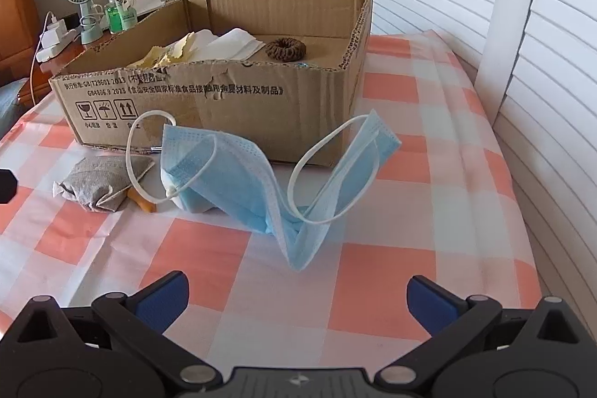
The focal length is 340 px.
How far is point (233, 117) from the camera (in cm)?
21.9
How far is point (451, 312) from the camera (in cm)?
10.0
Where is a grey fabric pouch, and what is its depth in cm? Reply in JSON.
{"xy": [97, 186], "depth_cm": 20.9}
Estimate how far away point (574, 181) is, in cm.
23.8
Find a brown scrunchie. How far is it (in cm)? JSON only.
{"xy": [286, 49], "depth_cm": 32.9}
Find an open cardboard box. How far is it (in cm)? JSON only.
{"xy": [229, 104], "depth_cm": 21.2}
